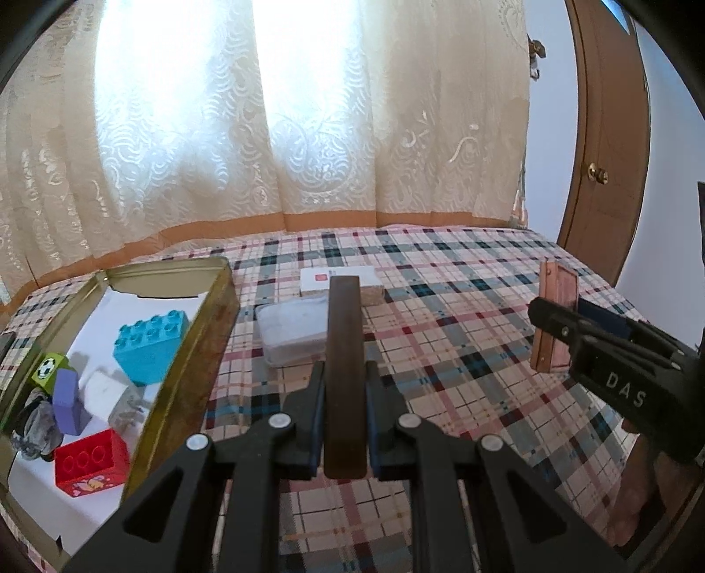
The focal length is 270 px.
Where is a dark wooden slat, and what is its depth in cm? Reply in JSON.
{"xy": [343, 373], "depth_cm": 10.5}
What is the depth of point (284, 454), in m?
0.065
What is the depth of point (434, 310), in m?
0.256
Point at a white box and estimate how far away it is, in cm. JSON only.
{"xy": [314, 277], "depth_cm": 25.7}
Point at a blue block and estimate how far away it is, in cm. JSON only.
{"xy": [145, 347], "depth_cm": 14.9}
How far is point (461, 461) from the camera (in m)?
0.060
